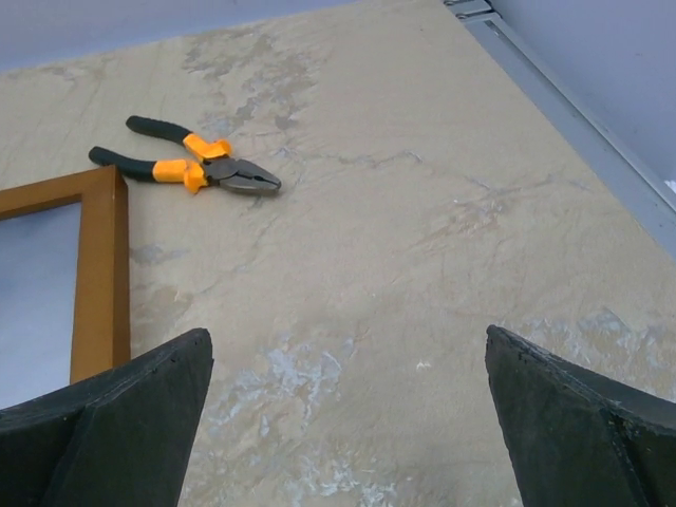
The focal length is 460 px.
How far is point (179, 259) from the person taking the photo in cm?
27.5

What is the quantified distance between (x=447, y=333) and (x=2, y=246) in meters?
0.272

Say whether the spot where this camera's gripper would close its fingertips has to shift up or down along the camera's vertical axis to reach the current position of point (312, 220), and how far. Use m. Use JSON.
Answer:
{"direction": "up", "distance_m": 0.049}

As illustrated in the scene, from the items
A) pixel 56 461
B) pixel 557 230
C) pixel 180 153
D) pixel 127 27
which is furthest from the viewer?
pixel 127 27

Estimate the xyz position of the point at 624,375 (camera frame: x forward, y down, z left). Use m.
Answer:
(0.213, 0.059, -0.138)

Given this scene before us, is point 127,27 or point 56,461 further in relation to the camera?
point 127,27

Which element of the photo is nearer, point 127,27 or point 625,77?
point 625,77

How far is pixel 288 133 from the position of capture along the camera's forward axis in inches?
13.35

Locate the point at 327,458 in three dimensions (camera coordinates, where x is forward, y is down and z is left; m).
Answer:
(0.201, 0.091, 0.004)

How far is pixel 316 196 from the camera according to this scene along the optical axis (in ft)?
0.980

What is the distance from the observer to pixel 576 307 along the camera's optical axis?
0.775ft

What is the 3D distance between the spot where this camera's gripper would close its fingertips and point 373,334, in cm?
9.1

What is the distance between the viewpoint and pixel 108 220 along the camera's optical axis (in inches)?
10.95

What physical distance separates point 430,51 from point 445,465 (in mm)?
335

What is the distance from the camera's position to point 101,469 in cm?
8.3

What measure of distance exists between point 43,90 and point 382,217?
32.2cm

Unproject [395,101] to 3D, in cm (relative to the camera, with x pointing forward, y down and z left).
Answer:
(35.4, -11.7, -4.5)

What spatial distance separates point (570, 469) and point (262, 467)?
0.481ft

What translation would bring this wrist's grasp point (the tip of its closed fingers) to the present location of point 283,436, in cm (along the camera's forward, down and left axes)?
(6.1, 5.5, 2.8)

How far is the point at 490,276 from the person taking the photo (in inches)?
9.94

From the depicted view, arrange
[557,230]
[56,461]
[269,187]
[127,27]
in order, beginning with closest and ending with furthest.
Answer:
[56,461], [557,230], [269,187], [127,27]

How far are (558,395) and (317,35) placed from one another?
40.6 cm

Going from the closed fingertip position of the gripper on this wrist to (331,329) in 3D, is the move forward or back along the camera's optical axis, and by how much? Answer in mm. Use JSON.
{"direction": "forward", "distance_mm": 93}

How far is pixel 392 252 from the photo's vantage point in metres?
0.267

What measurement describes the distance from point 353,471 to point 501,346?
10.3 cm

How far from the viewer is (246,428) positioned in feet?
0.697

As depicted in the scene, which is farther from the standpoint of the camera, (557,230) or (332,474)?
(557,230)
